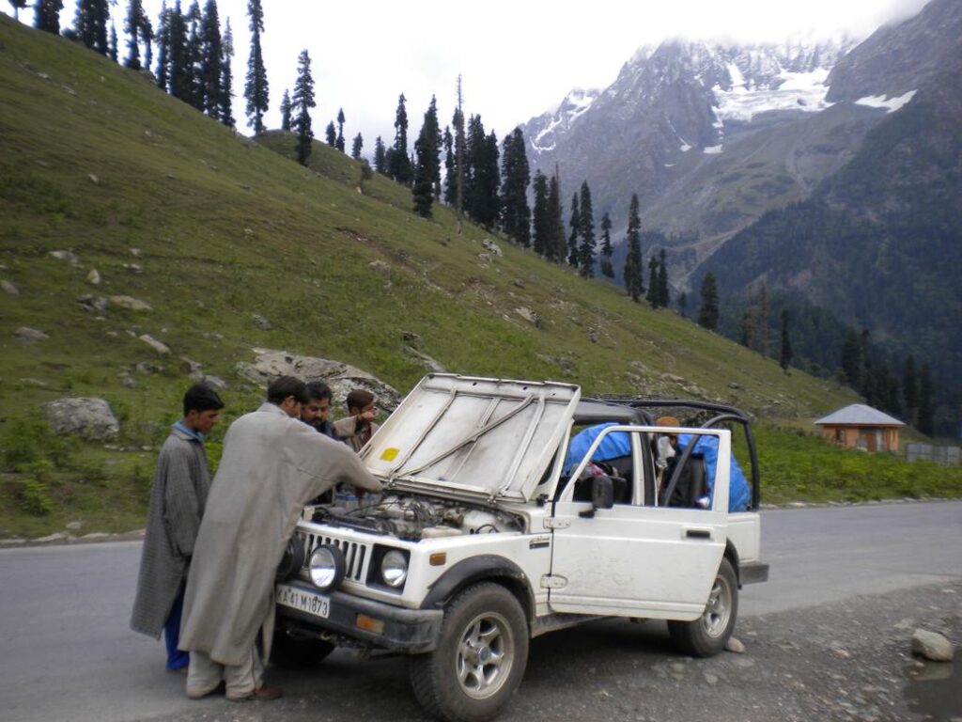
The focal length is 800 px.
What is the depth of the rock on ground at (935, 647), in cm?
709.4
